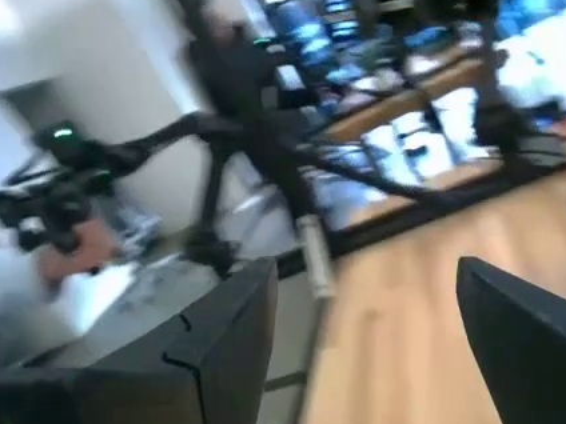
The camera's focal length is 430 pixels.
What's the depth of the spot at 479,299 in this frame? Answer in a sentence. It's 3.5 inches away.
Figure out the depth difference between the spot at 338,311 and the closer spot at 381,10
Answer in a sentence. That's about 9.8 inches.
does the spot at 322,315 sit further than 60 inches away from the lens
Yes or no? no
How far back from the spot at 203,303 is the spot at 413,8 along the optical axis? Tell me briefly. Just about 13.3 inches.
